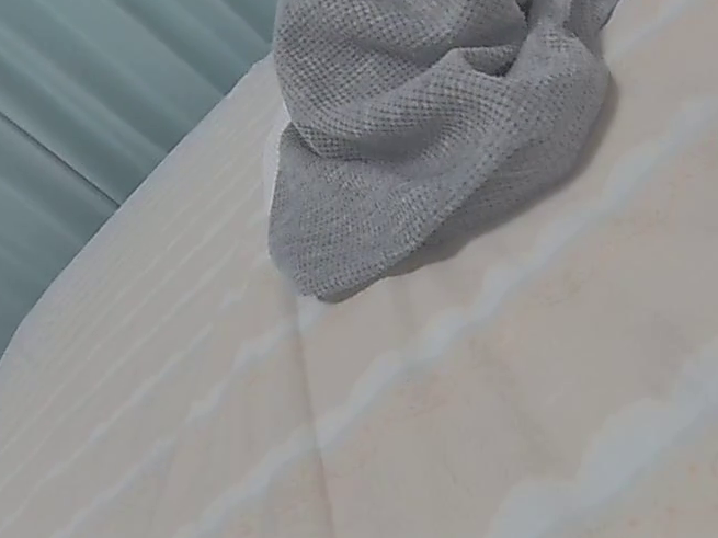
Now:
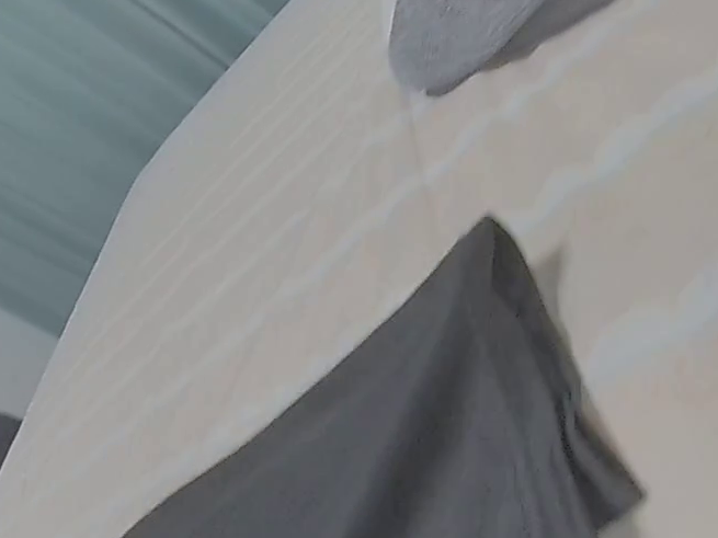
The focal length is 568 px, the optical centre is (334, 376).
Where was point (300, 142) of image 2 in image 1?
[170, 331]
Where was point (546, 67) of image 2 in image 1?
[483, 282]
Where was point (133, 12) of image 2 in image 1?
[21, 145]
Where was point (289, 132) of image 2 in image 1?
[160, 311]
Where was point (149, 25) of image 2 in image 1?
[38, 160]
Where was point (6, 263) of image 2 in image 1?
out of view
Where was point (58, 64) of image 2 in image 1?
out of view
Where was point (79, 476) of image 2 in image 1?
out of view
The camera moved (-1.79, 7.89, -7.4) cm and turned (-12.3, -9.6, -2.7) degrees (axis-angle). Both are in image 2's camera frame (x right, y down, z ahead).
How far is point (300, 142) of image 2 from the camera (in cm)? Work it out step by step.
Match in image 1: (170, 331)
Lens distortion: too large to triangulate
Estimated depth ≈ 46.5 cm
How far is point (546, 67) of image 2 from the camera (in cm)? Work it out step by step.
Match in image 1: (483, 282)
Lens distortion: too large to triangulate
Estimated depth ≈ 23.8 cm
